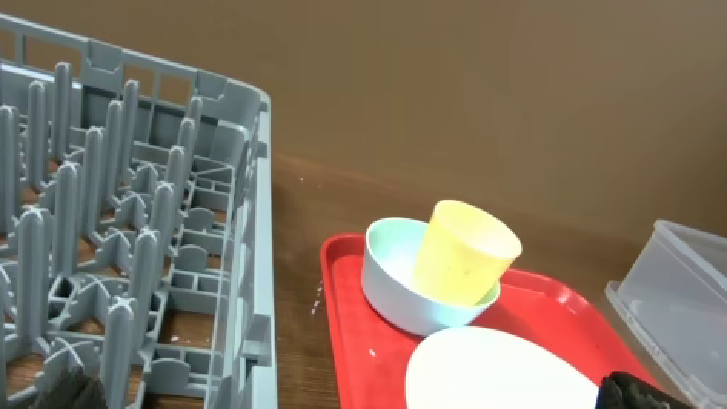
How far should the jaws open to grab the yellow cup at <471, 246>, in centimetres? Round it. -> Best guess: 6 centimetres.
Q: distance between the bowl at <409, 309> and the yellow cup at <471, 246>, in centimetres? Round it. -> The distance is about 7 centimetres.
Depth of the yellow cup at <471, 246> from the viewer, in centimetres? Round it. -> The depth is 37 centimetres.
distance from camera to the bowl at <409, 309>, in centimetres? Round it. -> Approximately 38 centimetres.
